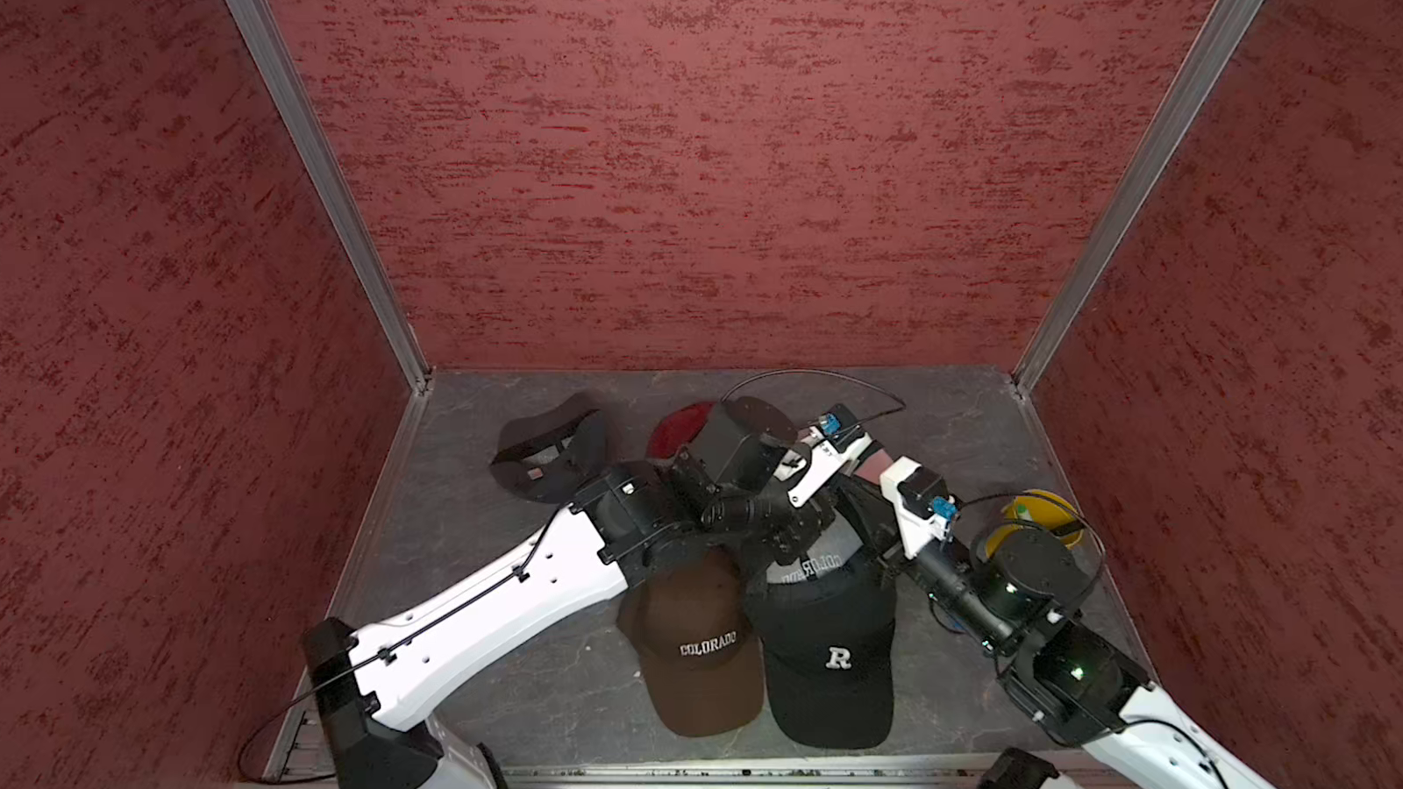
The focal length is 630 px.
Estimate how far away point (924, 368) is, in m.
1.25
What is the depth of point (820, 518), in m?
0.56
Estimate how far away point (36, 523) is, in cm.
54.3
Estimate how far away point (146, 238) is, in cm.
64.7
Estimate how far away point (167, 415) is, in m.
0.68
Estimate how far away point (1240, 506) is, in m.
0.79
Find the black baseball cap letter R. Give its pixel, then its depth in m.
(837, 688), 0.848 m
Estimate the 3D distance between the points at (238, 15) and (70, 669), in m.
0.75
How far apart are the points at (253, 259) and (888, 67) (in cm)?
85.5
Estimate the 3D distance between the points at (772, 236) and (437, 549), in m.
0.73
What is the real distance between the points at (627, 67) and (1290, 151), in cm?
78.7
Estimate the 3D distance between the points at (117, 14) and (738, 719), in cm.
101.8
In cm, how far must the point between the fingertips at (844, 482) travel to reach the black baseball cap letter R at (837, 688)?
34.9
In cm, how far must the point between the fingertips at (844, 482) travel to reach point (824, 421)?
14.9
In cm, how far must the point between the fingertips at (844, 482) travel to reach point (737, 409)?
22.4
